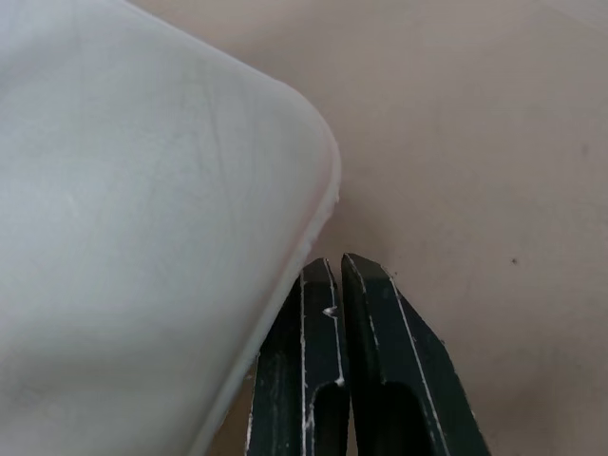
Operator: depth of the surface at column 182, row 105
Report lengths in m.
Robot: Seen from the camera, the surface at column 182, row 105 lies at a depth of 0.081 meters.
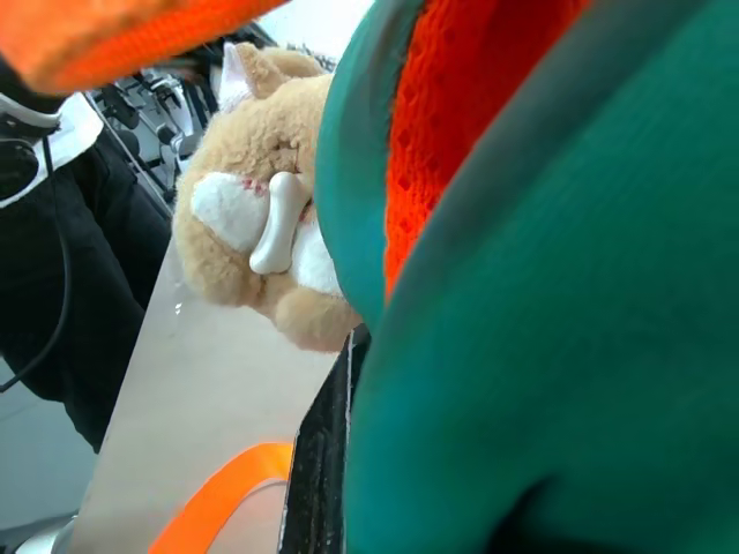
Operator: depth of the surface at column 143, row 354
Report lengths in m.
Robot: Seen from the camera, the surface at column 143, row 354 lies at a depth of 0.393 meters.
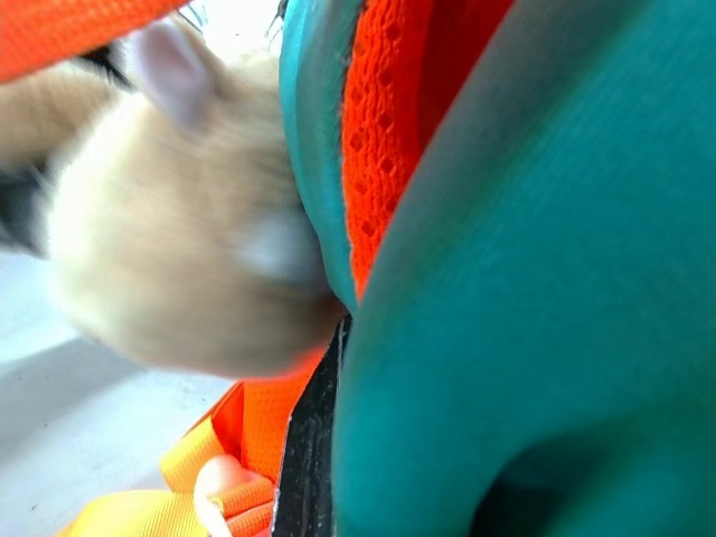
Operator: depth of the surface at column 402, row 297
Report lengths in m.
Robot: Seen from the camera, the surface at column 402, row 297 lies at a depth of 0.055 meters.
